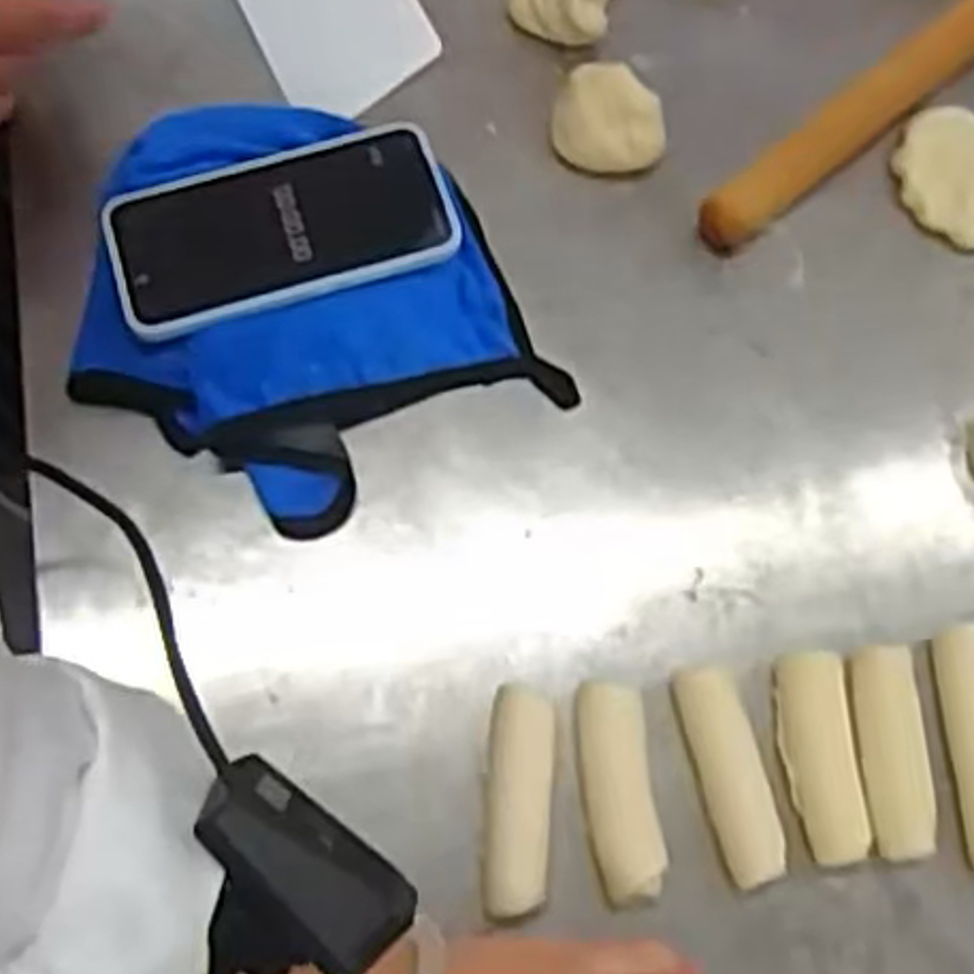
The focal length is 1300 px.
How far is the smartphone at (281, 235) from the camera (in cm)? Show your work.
Opposite edges: (112, 274), (447, 187)
Real size across the line of sight ≈ 16.0 cm
Size in the image = √((447 - 112)² + (274 - 187)²) = 346 px
Depth = focal length · real size / size in the image = 1300 · 16.0 / 346 = 60.1 cm
